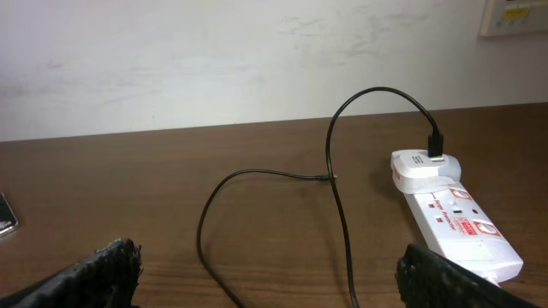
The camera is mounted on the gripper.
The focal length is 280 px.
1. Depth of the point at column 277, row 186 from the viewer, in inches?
16.6
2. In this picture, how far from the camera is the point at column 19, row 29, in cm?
58.4
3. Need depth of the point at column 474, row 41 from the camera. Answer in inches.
20.4
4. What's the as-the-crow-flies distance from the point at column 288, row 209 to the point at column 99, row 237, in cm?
25.4
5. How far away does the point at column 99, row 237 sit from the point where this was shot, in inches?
14.4
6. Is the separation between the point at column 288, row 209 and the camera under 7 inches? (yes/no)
No
